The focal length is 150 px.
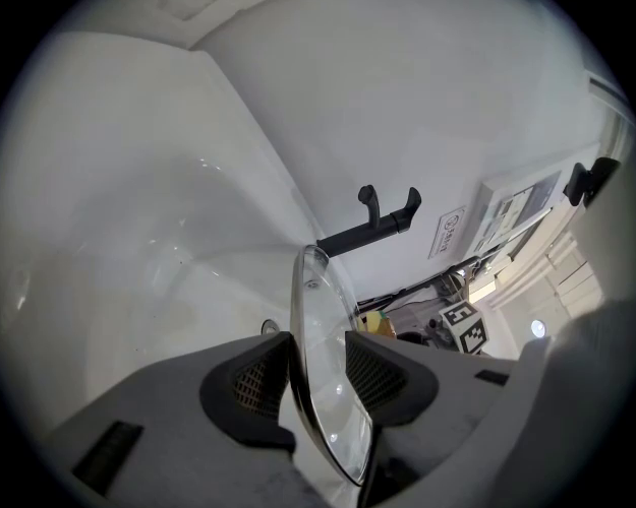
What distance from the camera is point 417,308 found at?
0.814 m

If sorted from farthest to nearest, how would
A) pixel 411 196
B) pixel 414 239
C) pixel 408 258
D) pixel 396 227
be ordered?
pixel 408 258 → pixel 414 239 → pixel 396 227 → pixel 411 196

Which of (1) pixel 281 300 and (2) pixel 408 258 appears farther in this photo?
(2) pixel 408 258

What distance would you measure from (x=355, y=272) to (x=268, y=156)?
46.2cm

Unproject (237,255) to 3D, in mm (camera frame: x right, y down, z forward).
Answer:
(-101, 2, 180)

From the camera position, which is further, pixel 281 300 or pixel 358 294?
pixel 358 294

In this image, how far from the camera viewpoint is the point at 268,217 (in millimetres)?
167

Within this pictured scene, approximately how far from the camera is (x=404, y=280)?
0.690 m

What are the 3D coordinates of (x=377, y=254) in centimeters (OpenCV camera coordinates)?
(19.6, 0.2, 49.2)

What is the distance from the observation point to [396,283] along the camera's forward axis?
2.282ft

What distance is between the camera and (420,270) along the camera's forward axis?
2.158 feet

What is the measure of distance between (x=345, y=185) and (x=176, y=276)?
316 mm

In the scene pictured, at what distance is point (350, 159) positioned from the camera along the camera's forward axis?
25.8 centimetres

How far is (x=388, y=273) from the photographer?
0.605 m

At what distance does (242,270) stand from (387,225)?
257 mm

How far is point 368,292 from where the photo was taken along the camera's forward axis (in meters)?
0.697

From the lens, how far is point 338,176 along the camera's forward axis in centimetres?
27.9

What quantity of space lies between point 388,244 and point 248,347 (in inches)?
19.25

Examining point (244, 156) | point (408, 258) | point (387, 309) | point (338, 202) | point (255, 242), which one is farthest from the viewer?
point (387, 309)

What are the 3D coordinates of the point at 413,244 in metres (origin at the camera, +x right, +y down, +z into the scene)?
(0.341, -0.035, 0.498)

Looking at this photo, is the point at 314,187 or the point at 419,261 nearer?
the point at 314,187

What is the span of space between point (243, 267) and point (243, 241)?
0.151ft

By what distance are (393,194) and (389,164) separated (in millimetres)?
81
